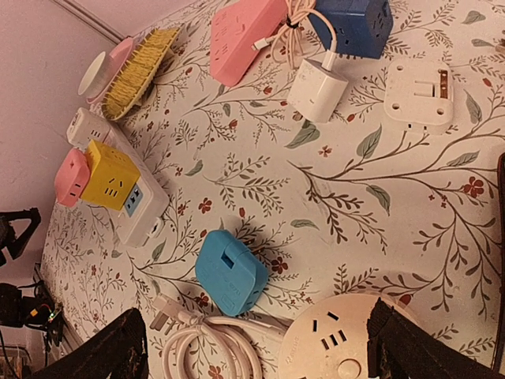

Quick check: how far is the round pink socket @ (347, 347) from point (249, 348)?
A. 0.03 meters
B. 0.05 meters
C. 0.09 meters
C
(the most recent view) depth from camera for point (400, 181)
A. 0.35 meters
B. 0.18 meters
B
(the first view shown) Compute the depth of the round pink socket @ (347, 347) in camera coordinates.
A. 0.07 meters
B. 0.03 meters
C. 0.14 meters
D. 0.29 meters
C
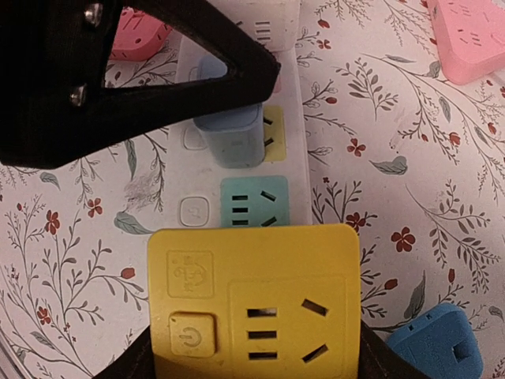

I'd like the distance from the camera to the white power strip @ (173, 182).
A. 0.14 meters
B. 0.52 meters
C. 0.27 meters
A
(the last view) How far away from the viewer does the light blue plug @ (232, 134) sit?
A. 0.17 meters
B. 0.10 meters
B
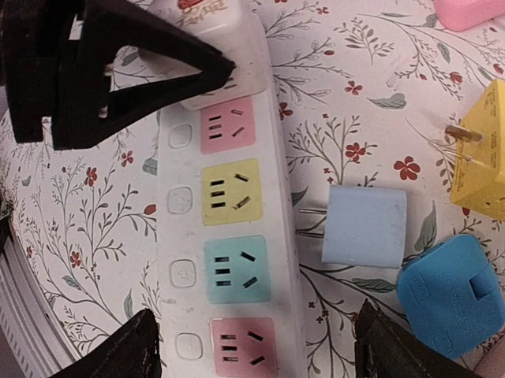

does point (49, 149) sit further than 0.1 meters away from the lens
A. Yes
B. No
A
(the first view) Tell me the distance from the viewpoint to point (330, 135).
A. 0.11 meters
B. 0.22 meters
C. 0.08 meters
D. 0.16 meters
B
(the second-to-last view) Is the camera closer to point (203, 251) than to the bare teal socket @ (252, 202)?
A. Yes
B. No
A
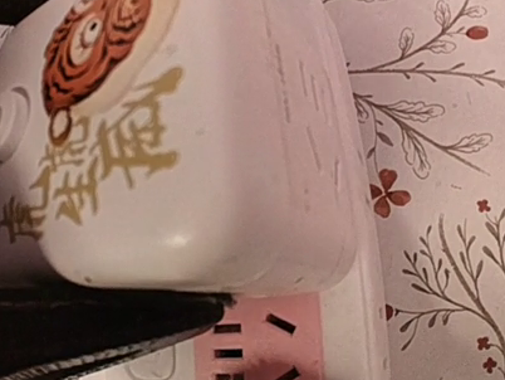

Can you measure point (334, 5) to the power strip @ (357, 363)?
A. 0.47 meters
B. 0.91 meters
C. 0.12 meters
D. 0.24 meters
C
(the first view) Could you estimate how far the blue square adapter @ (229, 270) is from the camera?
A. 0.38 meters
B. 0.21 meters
B
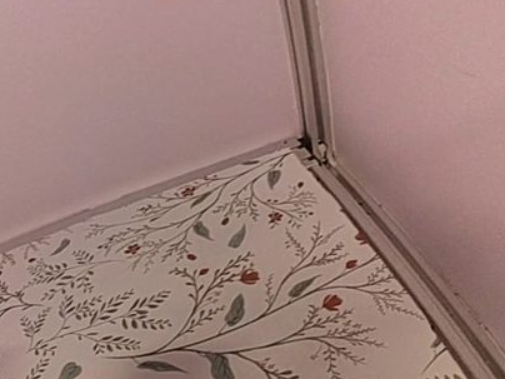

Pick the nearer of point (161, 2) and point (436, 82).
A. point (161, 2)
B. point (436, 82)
B
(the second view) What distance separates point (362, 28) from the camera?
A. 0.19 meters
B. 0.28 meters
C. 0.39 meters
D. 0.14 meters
A
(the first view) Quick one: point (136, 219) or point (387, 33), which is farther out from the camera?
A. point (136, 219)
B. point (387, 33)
A
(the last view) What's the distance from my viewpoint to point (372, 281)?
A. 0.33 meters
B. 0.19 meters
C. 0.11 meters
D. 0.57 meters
A
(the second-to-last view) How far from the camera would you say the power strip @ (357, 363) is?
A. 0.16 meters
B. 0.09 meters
B
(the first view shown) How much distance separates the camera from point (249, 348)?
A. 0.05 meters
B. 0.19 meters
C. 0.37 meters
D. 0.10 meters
B
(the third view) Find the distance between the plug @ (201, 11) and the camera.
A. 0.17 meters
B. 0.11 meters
B
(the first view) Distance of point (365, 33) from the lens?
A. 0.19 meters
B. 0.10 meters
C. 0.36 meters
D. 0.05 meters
A
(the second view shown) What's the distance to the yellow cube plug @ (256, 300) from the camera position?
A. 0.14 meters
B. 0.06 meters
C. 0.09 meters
B
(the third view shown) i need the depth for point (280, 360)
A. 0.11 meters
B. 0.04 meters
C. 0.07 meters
A
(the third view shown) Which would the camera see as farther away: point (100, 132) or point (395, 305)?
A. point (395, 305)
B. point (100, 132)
A
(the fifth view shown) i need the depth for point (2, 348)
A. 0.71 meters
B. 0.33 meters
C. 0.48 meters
B
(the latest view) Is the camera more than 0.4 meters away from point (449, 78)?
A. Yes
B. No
B
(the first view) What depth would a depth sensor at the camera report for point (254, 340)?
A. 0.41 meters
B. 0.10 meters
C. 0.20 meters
C
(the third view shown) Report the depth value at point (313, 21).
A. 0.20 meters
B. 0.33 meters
A
